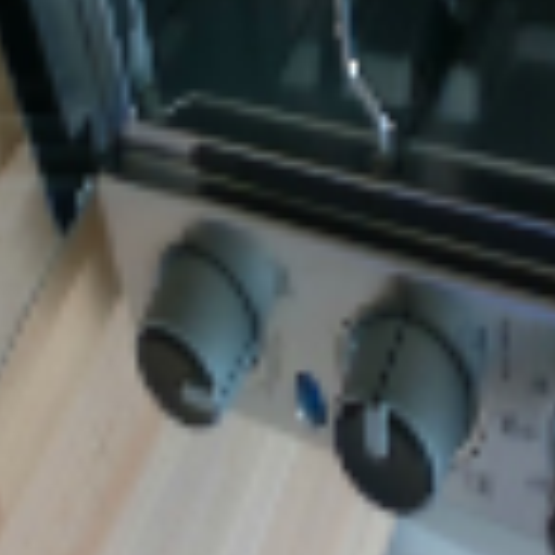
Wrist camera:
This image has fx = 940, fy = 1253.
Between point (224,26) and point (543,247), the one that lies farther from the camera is point (224,26).
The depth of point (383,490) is two hundred sixty-seven millimetres.
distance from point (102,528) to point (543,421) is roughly one hundred eighty-one millimetres
